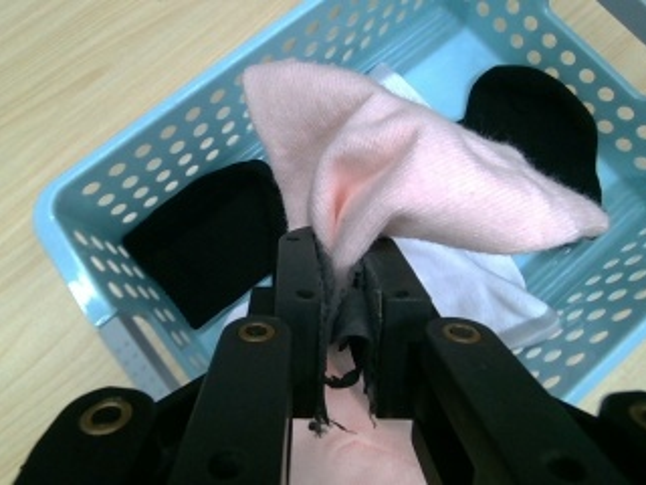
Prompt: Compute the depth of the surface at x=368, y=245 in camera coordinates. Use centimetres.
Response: I'd estimate 10.5 centimetres.

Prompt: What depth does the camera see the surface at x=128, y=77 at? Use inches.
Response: Close to 11.4 inches.

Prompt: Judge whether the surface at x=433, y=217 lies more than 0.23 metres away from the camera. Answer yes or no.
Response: no

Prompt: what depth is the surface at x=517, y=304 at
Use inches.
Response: About 9.1 inches from the camera.

